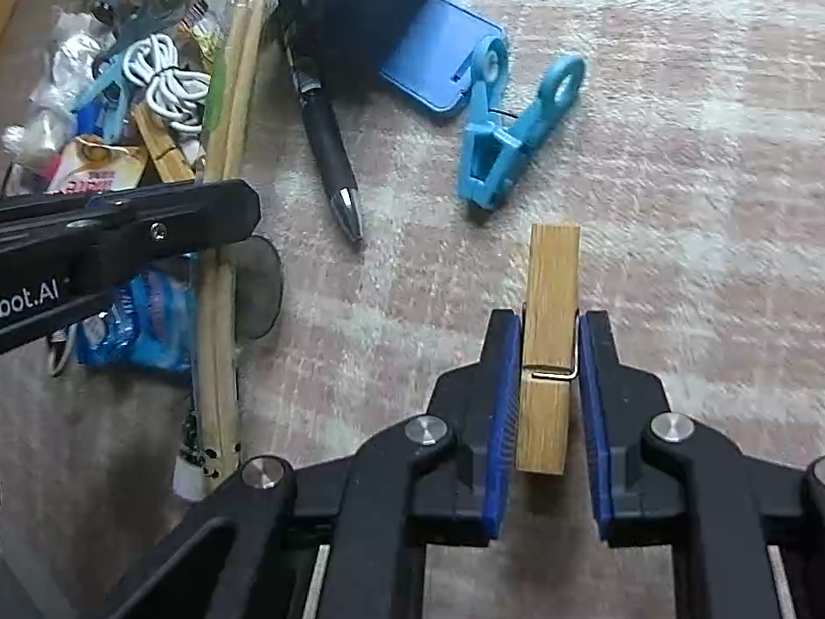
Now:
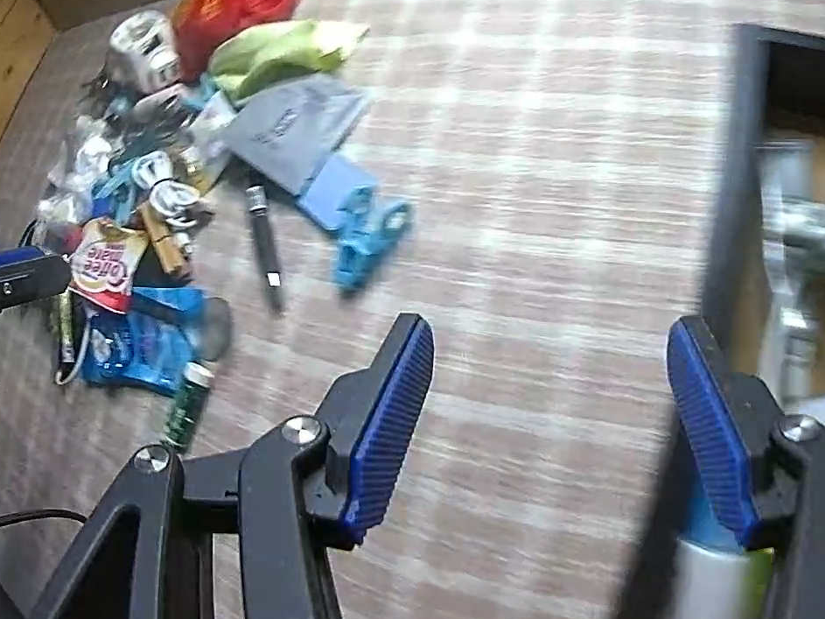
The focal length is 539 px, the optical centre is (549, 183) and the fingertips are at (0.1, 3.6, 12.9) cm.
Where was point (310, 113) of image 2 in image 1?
out of view
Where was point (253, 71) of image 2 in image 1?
out of view
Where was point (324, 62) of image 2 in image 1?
out of view
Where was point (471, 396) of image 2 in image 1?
[717, 375]
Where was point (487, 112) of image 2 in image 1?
out of view
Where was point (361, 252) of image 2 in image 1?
[505, 143]
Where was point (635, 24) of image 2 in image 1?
out of view
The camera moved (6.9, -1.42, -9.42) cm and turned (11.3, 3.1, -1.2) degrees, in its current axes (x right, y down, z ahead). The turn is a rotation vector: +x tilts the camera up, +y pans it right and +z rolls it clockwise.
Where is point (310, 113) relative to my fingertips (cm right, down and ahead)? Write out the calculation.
Same point in image 1: out of view, so can't triangulate
Estimated depth ≈ 28.6 cm
Right of the camera ≈ -13.8 cm
Down from the camera ≈ -4.0 cm
From the fingertips = (right, down, depth) − fingertips = (-13.8, -4.0, 28.6) − (0.1, 3.6, 12.9) = (-13.9, -7.6, 15.7) cm
Between the fingers? no
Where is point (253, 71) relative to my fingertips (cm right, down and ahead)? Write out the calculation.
Same point in image 1: out of view, so can't triangulate
Estimated depth ≈ 29.1 cm
Right of the camera ≈ -18.3 cm
Down from the camera ≈ -6.9 cm
From the fingertips = (right, down, depth) − fingertips = (-18.3, -6.9, 29.1) − (0.1, 3.6, 12.9) = (-18.4, -10.5, 16.2) cm
Between the fingers? no
